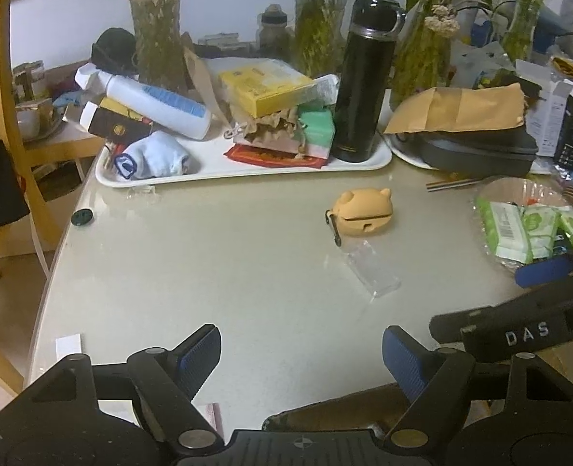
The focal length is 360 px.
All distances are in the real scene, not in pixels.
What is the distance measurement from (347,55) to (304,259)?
269 mm

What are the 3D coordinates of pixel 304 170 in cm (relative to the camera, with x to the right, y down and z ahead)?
(2.3, -8.1, 46.4)

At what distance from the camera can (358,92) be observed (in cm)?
44.6

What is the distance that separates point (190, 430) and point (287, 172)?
0.443m

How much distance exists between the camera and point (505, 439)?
0.167 ft

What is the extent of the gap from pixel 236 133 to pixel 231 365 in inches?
11.24

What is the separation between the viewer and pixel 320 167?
46.9 centimetres

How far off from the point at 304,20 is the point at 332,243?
14.03 inches

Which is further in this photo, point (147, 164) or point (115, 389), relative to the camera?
point (147, 164)

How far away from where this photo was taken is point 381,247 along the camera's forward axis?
1.303ft

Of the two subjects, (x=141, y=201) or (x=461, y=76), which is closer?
(x=141, y=201)

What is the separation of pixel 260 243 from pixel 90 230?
0.209m

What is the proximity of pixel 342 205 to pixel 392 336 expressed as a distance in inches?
10.33

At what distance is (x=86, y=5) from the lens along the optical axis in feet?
2.574

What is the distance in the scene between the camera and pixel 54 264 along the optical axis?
1.139ft

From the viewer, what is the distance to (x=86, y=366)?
83 mm

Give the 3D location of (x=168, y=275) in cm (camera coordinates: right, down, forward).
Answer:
(-12.0, 4.3, 35.0)

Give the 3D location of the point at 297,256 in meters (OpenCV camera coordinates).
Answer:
(0.011, 0.024, 0.380)

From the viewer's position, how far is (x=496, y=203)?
1.362 feet

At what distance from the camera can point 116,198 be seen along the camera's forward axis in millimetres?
433

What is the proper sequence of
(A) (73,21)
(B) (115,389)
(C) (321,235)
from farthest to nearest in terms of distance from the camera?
1. (A) (73,21)
2. (C) (321,235)
3. (B) (115,389)

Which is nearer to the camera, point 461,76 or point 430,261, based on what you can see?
point 430,261

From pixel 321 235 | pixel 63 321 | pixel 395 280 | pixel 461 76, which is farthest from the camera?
pixel 461 76
